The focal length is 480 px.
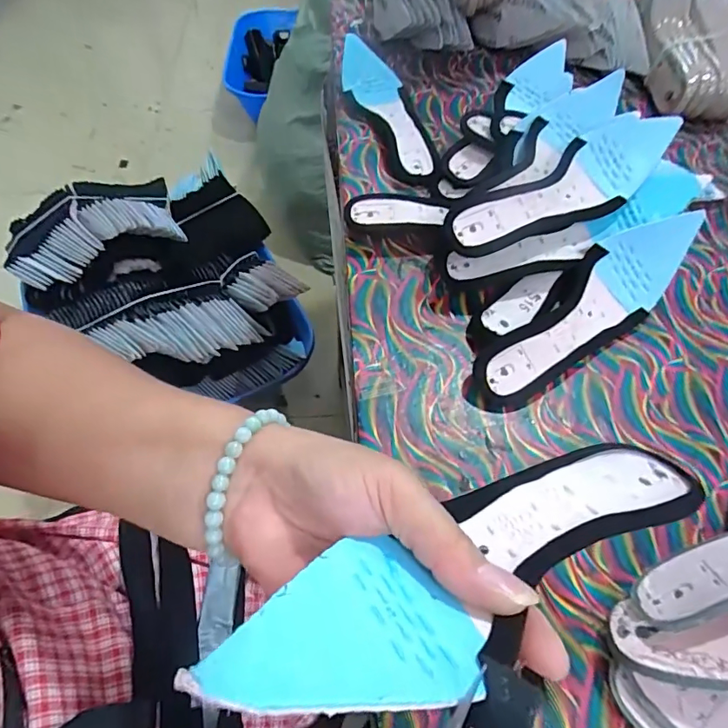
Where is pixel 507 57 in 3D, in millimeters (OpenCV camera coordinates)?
(195, -416, 658)

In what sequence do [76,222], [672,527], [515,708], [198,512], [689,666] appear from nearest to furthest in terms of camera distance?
[515,708] → [198,512] → [689,666] → [672,527] → [76,222]

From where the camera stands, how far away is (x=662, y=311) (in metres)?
0.421

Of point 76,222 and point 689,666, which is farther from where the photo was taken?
point 76,222

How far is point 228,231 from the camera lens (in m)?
1.132

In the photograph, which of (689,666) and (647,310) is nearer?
(689,666)

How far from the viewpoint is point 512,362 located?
1.204 ft

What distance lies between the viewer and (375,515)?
7.40 inches

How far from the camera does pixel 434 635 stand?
0.163m

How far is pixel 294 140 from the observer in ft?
4.230

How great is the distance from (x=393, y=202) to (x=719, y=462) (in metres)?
0.335

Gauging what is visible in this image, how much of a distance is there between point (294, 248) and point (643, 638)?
4.085ft

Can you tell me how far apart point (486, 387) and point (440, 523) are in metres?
0.197

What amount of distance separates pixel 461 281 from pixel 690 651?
28.3 centimetres

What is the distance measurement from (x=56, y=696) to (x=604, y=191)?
535 millimetres

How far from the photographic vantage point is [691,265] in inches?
17.78

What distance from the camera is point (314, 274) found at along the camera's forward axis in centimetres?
137.2

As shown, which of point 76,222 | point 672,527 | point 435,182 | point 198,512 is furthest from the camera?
point 76,222

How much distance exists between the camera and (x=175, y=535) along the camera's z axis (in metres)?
0.220

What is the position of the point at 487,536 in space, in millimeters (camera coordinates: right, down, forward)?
(53, 74, 207)

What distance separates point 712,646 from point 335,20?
2.728 feet

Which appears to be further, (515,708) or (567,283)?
(567,283)

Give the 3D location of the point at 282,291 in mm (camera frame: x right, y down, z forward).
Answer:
(-155, -139, 925)
